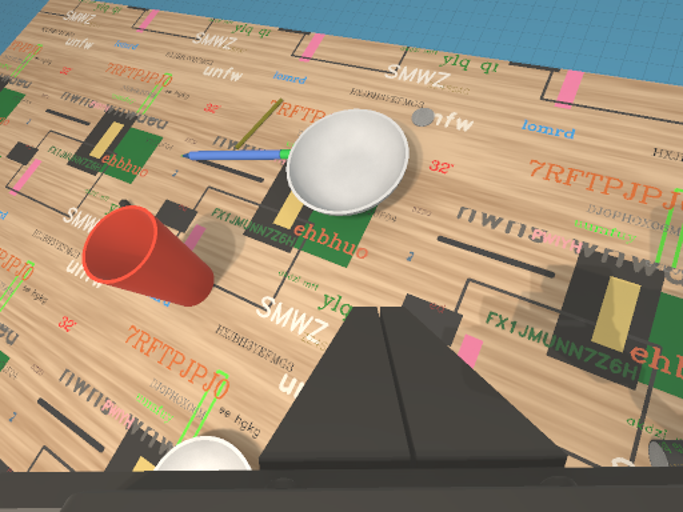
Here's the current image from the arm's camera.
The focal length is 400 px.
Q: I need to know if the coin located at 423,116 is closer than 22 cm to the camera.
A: no
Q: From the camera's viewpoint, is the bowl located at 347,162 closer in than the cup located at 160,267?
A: no
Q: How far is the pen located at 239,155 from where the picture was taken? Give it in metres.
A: 0.442 m
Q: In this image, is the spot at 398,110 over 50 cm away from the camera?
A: no
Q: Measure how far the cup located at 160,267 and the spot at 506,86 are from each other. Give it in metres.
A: 0.371 m
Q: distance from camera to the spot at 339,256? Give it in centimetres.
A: 37.5 cm
